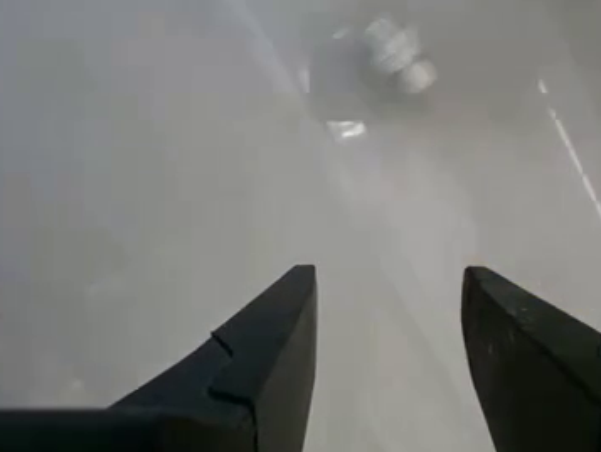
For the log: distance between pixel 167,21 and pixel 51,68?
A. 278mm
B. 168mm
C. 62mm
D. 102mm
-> C. 62mm
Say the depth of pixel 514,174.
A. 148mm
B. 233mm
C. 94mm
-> B. 233mm
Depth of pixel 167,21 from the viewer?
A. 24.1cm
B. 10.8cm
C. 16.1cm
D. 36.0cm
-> A. 24.1cm
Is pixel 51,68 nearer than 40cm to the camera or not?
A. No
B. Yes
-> B. Yes
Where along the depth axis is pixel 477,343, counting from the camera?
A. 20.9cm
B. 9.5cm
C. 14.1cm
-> B. 9.5cm
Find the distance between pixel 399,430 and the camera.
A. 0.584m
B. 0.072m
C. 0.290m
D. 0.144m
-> C. 0.290m
